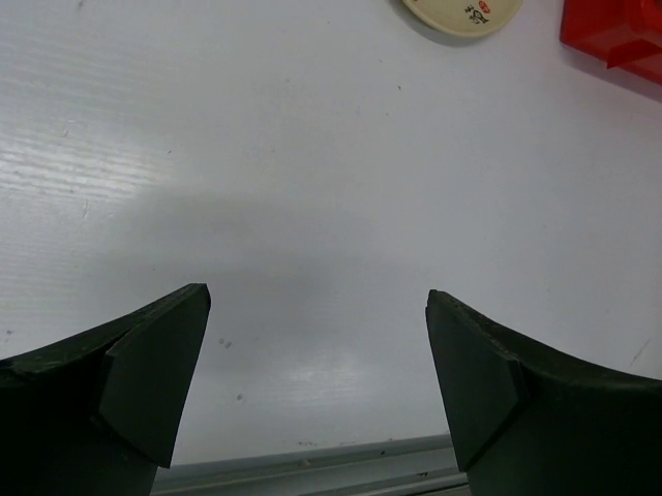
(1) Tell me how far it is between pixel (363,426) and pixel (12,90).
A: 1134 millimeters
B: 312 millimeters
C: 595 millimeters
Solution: B
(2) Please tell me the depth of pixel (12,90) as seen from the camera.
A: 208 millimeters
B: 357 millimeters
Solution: A
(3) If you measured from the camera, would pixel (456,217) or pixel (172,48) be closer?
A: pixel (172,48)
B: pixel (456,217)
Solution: A
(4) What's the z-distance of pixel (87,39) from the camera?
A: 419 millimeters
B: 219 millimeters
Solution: B
